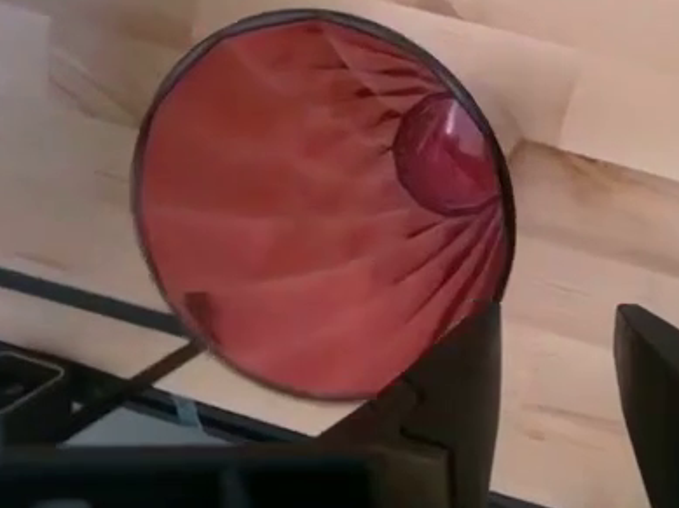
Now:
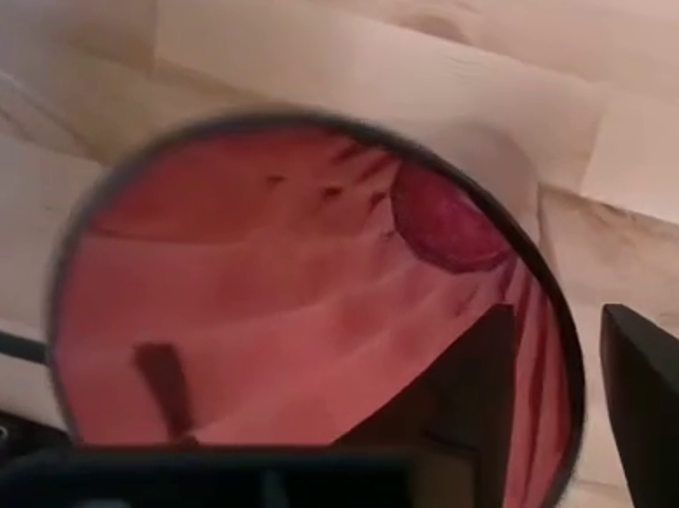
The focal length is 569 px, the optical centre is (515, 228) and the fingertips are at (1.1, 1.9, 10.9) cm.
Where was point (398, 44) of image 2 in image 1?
[398, 20]
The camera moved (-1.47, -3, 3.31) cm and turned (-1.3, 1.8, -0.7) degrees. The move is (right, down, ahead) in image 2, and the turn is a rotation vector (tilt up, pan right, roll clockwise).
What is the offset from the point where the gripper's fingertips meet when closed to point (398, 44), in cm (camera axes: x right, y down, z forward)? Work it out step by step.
Match in image 1: (398, 20)
Lens distortion: small
Without the rotation = (398, 20) rotated by (1.3, -1.8, 0.7) degrees = (381, 2)
Shift in y = 2 - 44 = -42 px
Pixels from centre = 2 - 228 = -226 px
Depth = (focal length × move down - pixels from centre × move ahead) / shift = (569 × (-3) - (-226) × 3.31) / (-42) = (-1707 - (-748.06)) / (-42) = -958.94 / (-42) = 22.8 cm
Right of the camera = (x - centre x) × depth / focal length = (398 - 515) × 22.8 / 569 = -4.7 cm
Down from the camera = (y - centre y) × depth / focal length = (44 - 228) × 22.8 / 569 = -7.4 cm
Offset = (right, down, depth) - fingertips = (-4.7, -7.4, 22.8) - (1.1, 1.9, 10.9) = (-5.8, -9.3, 11.9) cm
If I closed now, would that point be between the fingertips? no
